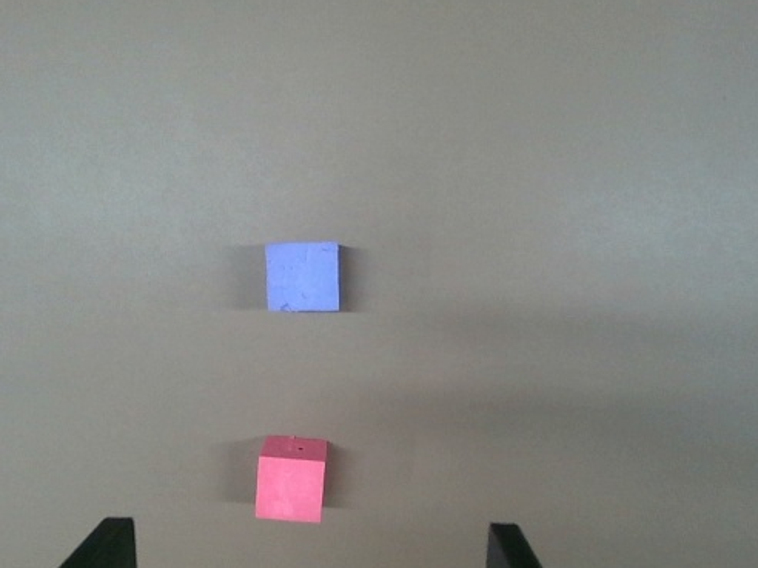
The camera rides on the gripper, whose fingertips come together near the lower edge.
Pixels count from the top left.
Left or right of the claw is the red cube @ (x=291, y=481)?
A. right
B. left
B
Question for the scene: gripper goes 500 mm ahead in its facing direction — is the red cube @ (x=291, y=481) still beyond it?
A. Yes
B. No
B
